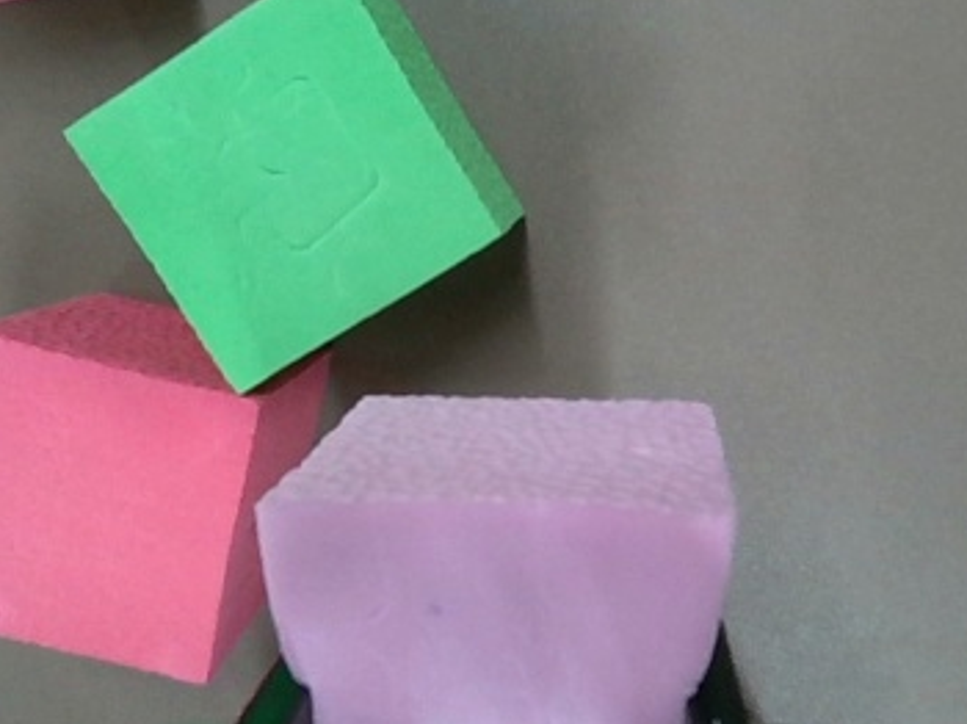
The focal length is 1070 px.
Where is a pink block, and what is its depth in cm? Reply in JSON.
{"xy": [498, 601], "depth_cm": 13.2}
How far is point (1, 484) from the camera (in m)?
0.210
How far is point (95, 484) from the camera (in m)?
0.210
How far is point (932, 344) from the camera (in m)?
0.264
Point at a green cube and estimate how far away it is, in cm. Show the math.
Position in the image: (291, 172)
Endpoints: (207, 33), (388, 304)
Apparent span = √((388 - 207)² + (304 - 33)²) = 326 px
Actual span ≈ 6.0 cm
Distance from the camera = focal length · actual span / apparent span = 1070 · 6.0 / 326 = 19.7 cm
